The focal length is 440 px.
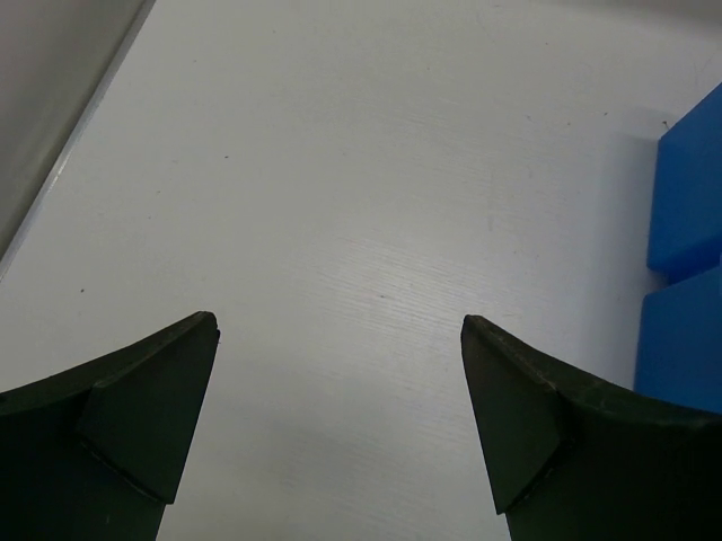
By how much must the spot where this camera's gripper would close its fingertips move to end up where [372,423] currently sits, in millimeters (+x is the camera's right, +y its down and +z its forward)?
(21, 95, 182)

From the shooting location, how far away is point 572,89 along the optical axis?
0.412 meters

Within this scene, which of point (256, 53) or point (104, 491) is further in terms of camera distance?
point (256, 53)

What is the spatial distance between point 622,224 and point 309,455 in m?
0.319

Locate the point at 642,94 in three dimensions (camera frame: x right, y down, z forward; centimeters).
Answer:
(27.2, -17.0, 41.0)

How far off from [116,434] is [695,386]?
32.3 centimetres

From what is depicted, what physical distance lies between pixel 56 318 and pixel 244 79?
0.267 m

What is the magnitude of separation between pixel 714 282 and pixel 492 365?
0.842ft

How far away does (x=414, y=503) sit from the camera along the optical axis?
316 millimetres

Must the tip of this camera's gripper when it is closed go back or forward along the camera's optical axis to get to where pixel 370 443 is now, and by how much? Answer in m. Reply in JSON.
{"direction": "forward", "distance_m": 0.178}

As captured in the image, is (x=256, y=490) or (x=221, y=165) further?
(x=221, y=165)

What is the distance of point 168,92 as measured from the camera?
0.414m

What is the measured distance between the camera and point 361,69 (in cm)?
41.9

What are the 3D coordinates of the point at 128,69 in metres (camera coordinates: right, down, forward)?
(-0.216, -0.198, 0.422)

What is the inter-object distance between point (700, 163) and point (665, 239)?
0.059 m

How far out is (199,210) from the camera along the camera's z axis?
38.0 cm

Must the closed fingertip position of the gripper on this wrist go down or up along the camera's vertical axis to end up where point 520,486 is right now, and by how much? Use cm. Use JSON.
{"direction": "down", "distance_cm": 3.0}

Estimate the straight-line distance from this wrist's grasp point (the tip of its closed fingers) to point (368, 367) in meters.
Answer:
0.202

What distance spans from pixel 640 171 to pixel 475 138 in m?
0.148

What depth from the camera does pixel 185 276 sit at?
1.194ft

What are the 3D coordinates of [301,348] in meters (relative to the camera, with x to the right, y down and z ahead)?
(-0.040, 0.058, 0.347)

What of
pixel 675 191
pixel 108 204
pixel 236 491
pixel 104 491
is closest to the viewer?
pixel 104 491

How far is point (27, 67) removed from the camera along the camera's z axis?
390mm

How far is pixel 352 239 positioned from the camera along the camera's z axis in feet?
1.220

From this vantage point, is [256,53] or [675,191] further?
[256,53]

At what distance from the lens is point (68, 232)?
37.6 centimetres

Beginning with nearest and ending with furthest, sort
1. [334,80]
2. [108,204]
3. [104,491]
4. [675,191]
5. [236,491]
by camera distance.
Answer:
[104,491], [236,491], [675,191], [108,204], [334,80]
